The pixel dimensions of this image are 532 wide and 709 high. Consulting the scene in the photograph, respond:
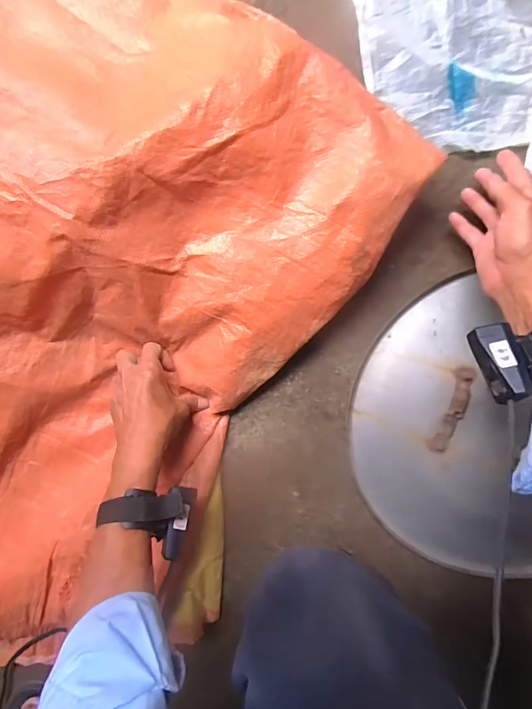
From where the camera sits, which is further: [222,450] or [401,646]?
[222,450]

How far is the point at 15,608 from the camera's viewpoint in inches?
19.17

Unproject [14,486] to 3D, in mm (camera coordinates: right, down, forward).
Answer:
(-334, 172, 502)

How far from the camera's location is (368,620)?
241mm

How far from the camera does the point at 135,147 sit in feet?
1.181

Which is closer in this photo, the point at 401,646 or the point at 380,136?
the point at 401,646

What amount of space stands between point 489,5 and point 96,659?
0.760m

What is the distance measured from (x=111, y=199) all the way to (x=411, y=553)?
0.610m

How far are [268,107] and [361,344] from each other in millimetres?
302

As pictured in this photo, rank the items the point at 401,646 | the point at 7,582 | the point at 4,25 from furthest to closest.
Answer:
the point at 7,582
the point at 4,25
the point at 401,646

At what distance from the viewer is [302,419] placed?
54.5cm

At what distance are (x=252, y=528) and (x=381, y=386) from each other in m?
0.273

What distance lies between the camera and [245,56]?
377 millimetres

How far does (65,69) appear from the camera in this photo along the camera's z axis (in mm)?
371

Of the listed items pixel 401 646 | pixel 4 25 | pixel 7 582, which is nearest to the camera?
pixel 401 646

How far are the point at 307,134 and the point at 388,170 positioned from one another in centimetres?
9.2

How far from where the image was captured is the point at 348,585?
0.831 ft

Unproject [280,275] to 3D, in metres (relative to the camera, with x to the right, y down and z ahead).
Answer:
(0.014, -0.089, 0.441)

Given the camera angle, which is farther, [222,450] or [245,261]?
[222,450]

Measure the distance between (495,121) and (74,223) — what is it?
509 mm

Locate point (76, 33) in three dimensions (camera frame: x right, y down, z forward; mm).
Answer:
(-192, -324, 377)

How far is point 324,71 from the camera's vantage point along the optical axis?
1.298 ft

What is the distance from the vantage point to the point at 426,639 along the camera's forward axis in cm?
27.3
